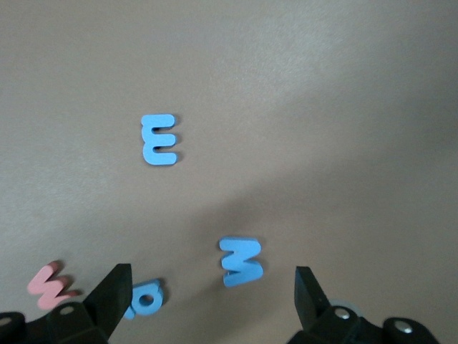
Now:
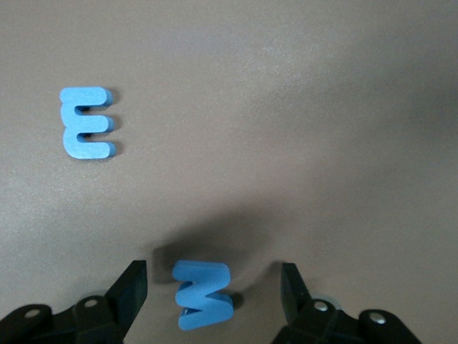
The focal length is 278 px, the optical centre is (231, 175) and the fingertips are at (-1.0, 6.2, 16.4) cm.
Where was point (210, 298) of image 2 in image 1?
[246, 263]
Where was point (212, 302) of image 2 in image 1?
[247, 266]
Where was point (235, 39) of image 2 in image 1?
[264, 69]
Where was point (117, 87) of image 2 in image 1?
[179, 113]
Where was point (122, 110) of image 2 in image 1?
[183, 129]
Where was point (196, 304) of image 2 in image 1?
[236, 267]
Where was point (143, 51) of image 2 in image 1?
[198, 87]
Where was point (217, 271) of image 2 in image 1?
[251, 244]
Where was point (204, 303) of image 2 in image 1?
[242, 266]
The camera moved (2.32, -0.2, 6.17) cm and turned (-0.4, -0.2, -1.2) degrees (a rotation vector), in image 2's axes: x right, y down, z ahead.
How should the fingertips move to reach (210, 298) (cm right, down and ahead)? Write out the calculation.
In image 1: (246, 263)
Lens distortion: small
With the camera's turn undone = (246, 263) rotated by (0.4, 0.2, 1.2) degrees = (245, 261)
Parallax in y = 261 - 298 = -37 px
Pixels from centre = 261 - 175 = 86 px
Depth = (focal length × move down - pixels from centre × move ahead) / parallax = (278 × (-0.2) - 86 × 6.17) / (-37) = (-55.6 - 530.62) / (-37) = -586.22 / (-37) = 15.8 cm
Right of the camera = (x - centre x) × depth / focal length = (210 - 231) × 15.8 / 278 = -1.2 cm
Down from the camera = (y - centre y) × depth / focal length = (298 - 175) × 15.8 / 278 = 7.0 cm
Offset = (right, down, depth) - fingertips = (-1.2, 7.0, 15.8) - (-1.0, 6.2, 16.4) = (-0.2, 0.8, -0.6) cm
Between the fingers? yes
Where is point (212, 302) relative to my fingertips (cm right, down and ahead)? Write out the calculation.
In image 1: (247, 266)
Lens distortion: small
With the camera's turn undone = (247, 266) rotated by (0.4, 0.2, 1.2) degrees = (246, 264)
Parallax in y = 264 - 302 = -38 px
Pixels from centre = 264 - 175 = 89 px
Depth = (focal length × move down - pixels from centre × move ahead) / parallax = (278 × (-0.2) - 89 × 6.17) / (-38) = (-55.6 - 549.13) / (-38) = -604.73 / (-38) = 15.9 cm
Right of the camera = (x - centre x) × depth / focal length = (212 - 231) × 15.9 / 278 = -1.1 cm
Down from the camera = (y - centre y) × depth / focal length = (302 - 175) × 15.9 / 278 = 7.3 cm
Offset = (right, down, depth) - fingertips = (-1.1, 7.3, 15.9) - (-1.0, 6.2, 16.4) = (-0.1, 1.1, -0.5) cm
Between the fingers? maybe
